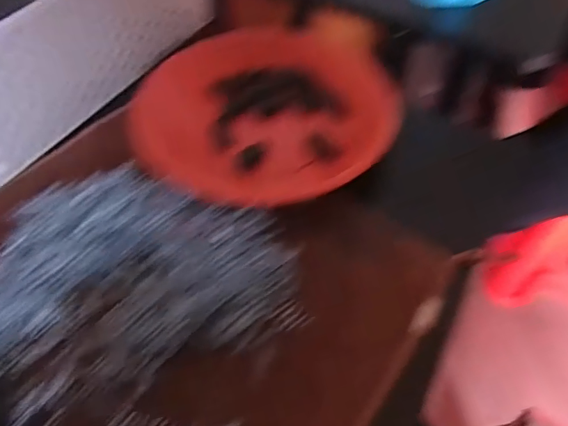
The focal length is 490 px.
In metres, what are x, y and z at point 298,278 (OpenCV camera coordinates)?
(0.009, 0.041, 0.304)

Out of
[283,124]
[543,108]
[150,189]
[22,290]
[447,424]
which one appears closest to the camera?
[22,290]

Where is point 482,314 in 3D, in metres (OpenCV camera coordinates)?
(0.421, 0.215, 1.036)

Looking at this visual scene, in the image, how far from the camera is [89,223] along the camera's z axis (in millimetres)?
321

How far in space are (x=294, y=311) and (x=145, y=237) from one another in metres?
0.109

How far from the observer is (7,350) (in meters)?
0.276

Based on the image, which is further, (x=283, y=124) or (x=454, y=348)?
(x=454, y=348)

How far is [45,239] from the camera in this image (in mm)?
316

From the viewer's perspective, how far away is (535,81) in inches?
48.76

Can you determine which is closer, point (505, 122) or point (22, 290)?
point (22, 290)

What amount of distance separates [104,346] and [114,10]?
0.797 feet

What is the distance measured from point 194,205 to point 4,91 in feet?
0.458

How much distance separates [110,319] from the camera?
0.289 metres

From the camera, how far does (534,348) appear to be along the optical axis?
40.29 inches

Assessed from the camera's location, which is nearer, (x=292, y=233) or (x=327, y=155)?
(x=292, y=233)

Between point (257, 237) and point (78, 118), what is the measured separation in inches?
7.12

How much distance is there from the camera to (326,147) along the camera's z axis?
1.216 feet

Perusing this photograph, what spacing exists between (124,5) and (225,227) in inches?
7.73

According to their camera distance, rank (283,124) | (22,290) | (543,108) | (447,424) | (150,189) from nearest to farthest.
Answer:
(22,290) < (150,189) < (283,124) < (447,424) < (543,108)

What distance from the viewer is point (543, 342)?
102.0cm

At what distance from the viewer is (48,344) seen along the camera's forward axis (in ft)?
0.927

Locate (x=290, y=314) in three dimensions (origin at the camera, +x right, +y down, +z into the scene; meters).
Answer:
(0.004, 0.061, 0.291)

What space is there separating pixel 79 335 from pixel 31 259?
6.2 cm
